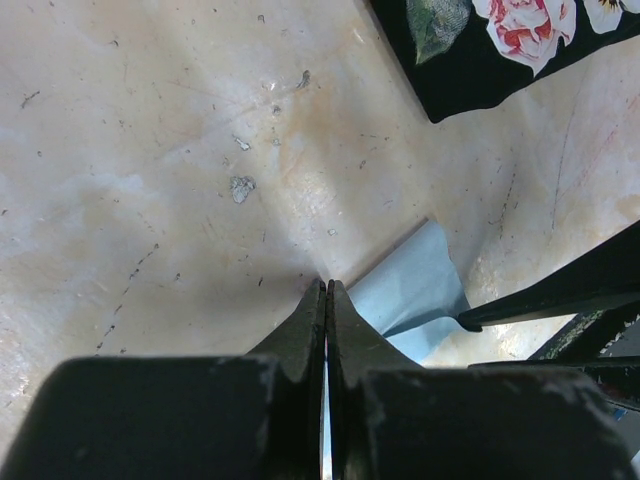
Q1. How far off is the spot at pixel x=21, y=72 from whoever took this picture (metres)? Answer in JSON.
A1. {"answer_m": 0.101}

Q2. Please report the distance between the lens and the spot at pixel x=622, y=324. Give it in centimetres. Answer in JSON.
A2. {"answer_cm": 26.6}

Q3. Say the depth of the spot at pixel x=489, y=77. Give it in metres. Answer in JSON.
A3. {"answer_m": 0.145}

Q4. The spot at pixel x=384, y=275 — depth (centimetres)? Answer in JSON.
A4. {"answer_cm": 16.2}

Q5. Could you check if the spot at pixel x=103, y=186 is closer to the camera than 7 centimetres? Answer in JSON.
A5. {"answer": false}

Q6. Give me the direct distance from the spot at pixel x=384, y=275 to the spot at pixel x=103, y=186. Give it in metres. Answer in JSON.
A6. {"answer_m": 0.106}

